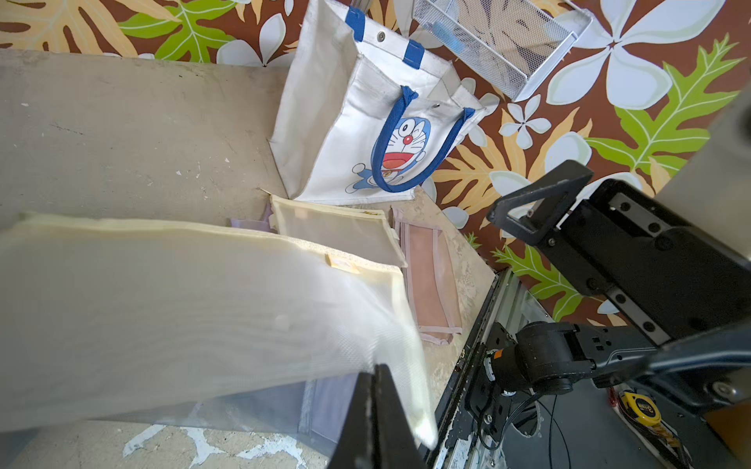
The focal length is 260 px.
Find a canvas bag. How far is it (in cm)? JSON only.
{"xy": [379, 106], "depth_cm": 34.7}
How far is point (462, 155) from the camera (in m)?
0.671
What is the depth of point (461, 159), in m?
0.674
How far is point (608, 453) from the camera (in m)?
0.512
